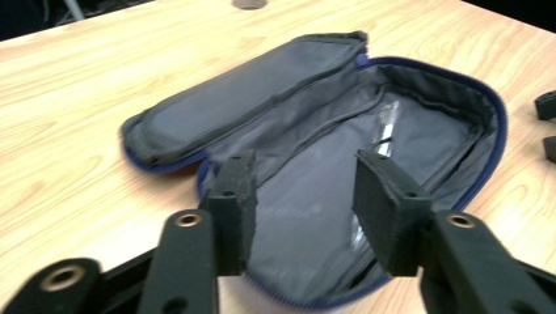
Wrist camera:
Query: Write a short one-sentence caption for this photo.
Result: A robot gripper hovers over an open grey fabric case with blue trim on a light wooden table.
Query: Estimate depth: the spot at pixel (x=188, y=119). (in cm)
Result: 21.4 cm
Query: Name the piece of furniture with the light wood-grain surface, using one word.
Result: Table
Query: Give me the range from the camera to the case seen at (x=421, y=124). (in cm)
Result: 23.1 cm
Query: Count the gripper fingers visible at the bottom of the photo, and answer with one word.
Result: Two
